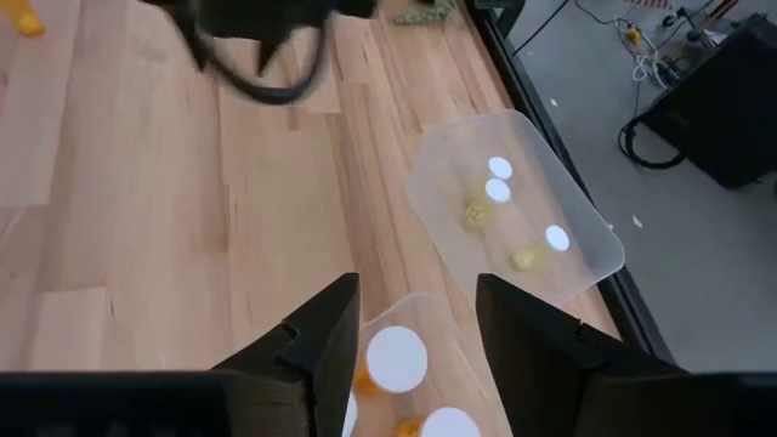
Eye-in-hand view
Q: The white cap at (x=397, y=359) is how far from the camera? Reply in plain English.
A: In camera coordinates, the white cap at (x=397, y=359) has a depth of 27.5 cm.
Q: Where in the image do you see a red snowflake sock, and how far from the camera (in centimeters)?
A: I can't see the red snowflake sock here.
